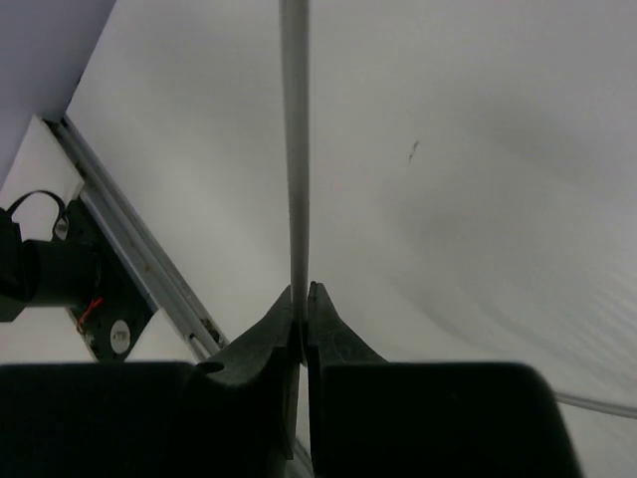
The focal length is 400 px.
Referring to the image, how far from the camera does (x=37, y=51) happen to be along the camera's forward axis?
0.491 meters

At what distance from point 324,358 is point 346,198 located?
0.591ft

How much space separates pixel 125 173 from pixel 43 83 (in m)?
0.251

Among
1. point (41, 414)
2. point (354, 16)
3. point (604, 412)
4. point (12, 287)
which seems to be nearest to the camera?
point (41, 414)

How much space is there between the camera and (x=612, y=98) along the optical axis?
17.8cm

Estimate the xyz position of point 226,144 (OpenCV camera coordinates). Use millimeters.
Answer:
(-76, -79, 319)

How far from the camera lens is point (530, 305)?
187 mm

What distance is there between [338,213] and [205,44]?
21.9 cm

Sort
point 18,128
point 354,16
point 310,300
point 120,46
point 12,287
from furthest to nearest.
point 18,128, point 120,46, point 12,287, point 354,16, point 310,300

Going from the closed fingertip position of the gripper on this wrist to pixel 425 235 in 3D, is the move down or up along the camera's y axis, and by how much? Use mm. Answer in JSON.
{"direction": "up", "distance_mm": 23}

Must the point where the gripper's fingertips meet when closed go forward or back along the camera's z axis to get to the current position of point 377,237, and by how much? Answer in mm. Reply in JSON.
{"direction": "forward", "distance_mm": 86}

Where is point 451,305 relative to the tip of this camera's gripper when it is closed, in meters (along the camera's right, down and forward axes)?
(0.074, 0.014, 0.058)

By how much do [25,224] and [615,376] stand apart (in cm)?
62.5

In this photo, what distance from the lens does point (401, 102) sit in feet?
0.777

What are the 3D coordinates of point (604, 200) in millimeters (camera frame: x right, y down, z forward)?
(128, -19, 175)

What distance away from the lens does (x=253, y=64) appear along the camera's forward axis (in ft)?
1.025

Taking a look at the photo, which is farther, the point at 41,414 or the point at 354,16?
the point at 354,16

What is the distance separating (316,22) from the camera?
0.281 m

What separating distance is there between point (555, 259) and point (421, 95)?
117mm

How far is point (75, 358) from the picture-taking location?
41.1 centimetres

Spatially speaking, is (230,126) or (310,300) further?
(230,126)

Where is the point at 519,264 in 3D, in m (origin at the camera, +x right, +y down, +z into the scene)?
(0.097, 0.011, 0.192)

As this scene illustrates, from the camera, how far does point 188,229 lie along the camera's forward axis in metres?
0.332

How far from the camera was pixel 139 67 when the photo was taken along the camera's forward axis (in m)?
0.406

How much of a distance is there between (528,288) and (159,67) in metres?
0.380

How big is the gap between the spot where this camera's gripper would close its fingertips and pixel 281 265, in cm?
12.6
